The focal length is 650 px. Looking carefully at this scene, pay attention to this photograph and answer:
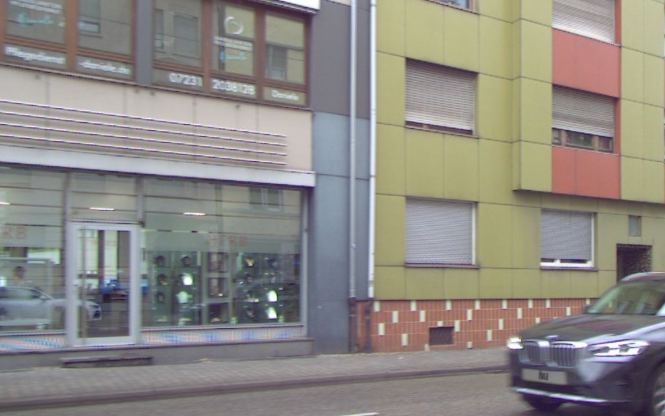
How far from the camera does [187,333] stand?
1258 cm

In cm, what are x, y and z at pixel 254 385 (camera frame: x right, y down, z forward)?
(-122, 266, 1000)

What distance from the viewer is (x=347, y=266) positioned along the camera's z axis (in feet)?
45.3

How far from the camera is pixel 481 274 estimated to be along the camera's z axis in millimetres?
15600

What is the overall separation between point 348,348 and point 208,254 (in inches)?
137

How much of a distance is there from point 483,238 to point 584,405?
8.43 m

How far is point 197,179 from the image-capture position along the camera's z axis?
1391 centimetres

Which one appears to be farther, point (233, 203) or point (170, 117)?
point (233, 203)

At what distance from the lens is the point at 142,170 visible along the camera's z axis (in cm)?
1233

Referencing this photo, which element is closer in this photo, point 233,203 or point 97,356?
point 97,356

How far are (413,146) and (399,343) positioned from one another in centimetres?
431

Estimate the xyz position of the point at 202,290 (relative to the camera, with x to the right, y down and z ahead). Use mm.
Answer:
(-2669, 1650, 13415)

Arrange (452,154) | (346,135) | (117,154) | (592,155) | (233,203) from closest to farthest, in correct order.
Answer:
(117,154)
(346,135)
(452,154)
(592,155)
(233,203)

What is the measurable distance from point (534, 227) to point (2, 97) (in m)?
12.1

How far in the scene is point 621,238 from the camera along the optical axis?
18200 millimetres

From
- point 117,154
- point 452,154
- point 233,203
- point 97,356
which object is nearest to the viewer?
point 97,356

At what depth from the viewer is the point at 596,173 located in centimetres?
1734

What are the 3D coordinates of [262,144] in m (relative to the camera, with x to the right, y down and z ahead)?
(-1.38, -1.19, 13.23)

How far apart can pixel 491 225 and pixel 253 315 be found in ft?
20.8

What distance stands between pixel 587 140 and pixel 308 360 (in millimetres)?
10679

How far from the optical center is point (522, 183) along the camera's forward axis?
1606 centimetres

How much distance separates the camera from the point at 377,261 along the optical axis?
14286 millimetres

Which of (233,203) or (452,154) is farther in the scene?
(233,203)
